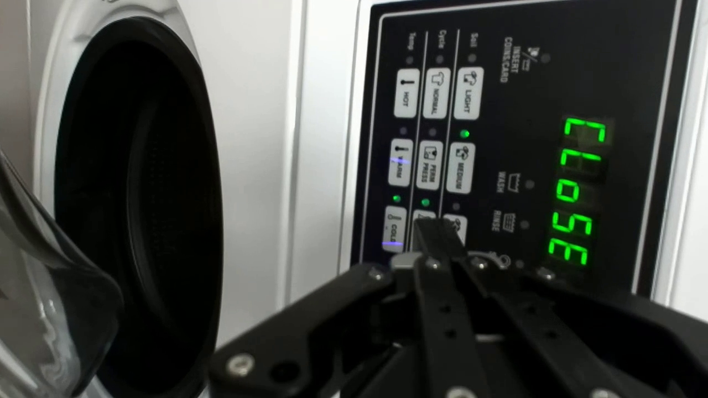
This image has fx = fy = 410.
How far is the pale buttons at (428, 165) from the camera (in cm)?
20.9
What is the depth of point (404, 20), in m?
0.217
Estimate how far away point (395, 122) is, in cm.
22.1
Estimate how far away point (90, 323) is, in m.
0.396
